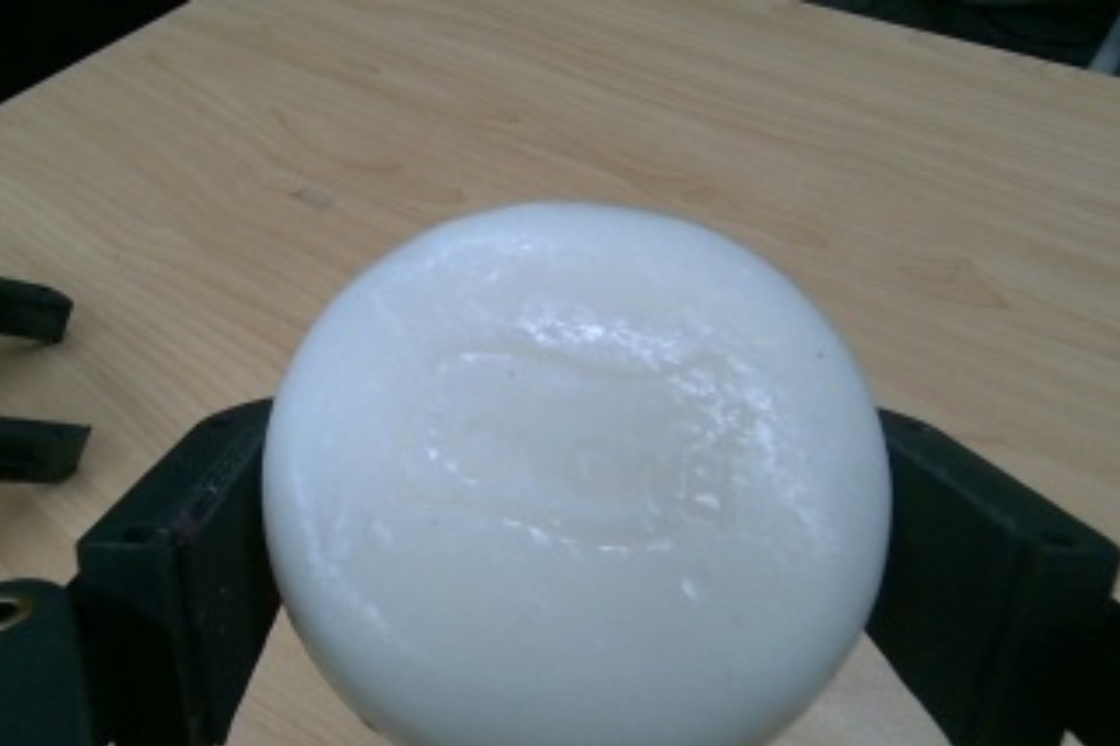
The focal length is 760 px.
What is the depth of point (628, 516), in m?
0.071
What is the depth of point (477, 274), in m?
0.080
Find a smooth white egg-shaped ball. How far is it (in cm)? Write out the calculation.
Position in the image: (579, 474)
Edges: (267, 502), (887, 502)
Size in the image = 887 - 267 = 620 px
True size: about 6.1 cm
Distance = focal length * true size / size in the image = 760 * 6.1 / 620 = 7.5 cm
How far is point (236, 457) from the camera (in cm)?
8.1
